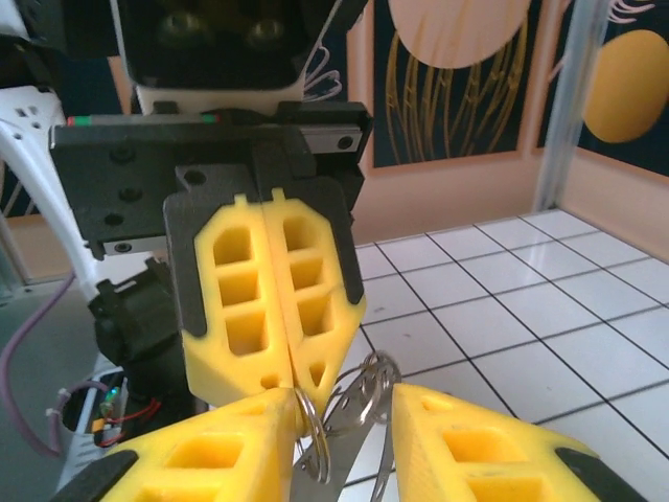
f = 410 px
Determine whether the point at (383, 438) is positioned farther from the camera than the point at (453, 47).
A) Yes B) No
B
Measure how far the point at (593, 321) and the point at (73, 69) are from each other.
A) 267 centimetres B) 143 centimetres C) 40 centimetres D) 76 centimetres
D
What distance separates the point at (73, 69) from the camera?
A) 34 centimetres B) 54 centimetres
B
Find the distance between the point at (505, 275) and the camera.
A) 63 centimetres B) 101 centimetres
A
